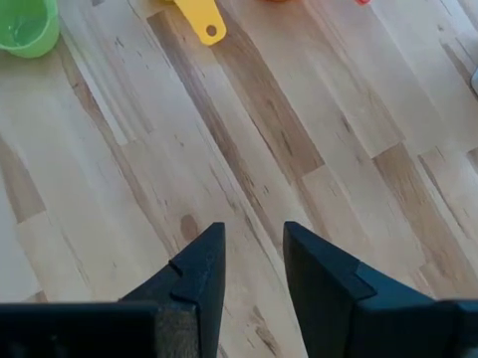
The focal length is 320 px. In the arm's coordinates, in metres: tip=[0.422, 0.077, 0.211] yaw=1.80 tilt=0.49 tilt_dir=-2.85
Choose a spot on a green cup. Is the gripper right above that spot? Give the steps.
Green cup: pixel (12, 25)
Going straight down, the gripper lands at: (246, 226)
Gap right in the picture ≈ -0.239 m
Gap up in the picture ≈ 0.205 m
Picture right, in the arm's axes = (cos(yaw), sin(yaw)) = (cos(1.80), sin(1.80)) = (-0.227, 0.974)
Picture up, in the arm's axes = (-sin(yaw), cos(yaw)) = (-0.974, -0.227)
Move = gap right × picture right + gap up × picture up = -0.239 × (-0.227, 0.974) + 0.205 × (-0.974, -0.227) = (-0.145, -0.279) m
Goal = tip + move = (0.422, 0.077) + (-0.145, -0.279) = (0.277, -0.202) m
Distance to move = √((-0.145)² + (-0.279)²) = 0.314 m
Lined up (within 0.02 m)? 0.314 ≥ 0.02, so no
